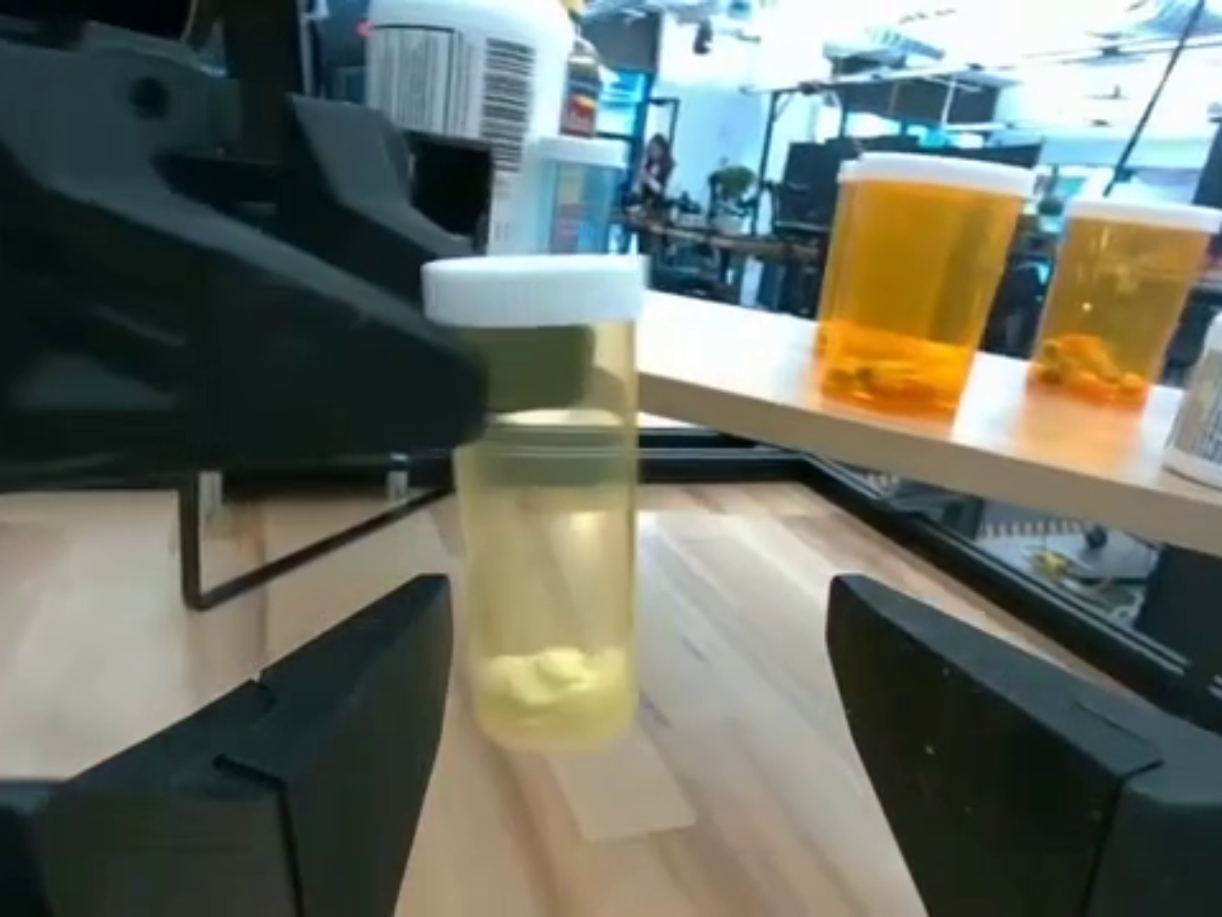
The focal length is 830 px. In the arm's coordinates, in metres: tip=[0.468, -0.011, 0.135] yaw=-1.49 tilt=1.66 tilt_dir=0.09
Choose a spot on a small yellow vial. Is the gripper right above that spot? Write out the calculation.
Small yellow vial: pixel (540, 306)
Where the gripper would land: (647, 626)
Gap right in the picture ≈ -0.018 m
Gap up in the picture ≈ -0.002 m
Picture right, in the arm's axes = (cos(yaw), sin(yaw)) = (cos(-1.49), sin(-1.49)) = (0.081, -0.997)
Picture up, in the arm's axes = (-sin(yaw), cos(yaw)) = (0.997, 0.081)
Move = gap right × picture right + gap up × picture up = -0.018 × (0.081, -0.997) + (-0.002) × (0.997, 0.081) = (-0.003, 0.018) m
New position = tip + move = (0.468, -0.011) + (-0.003, 0.018) = (0.465, 0.007) m
Distance to move = √((-0.003)² + 0.018²) = 0.018 m
Lined up (within 0.02 m)? 0.018 < 0.02, so yes
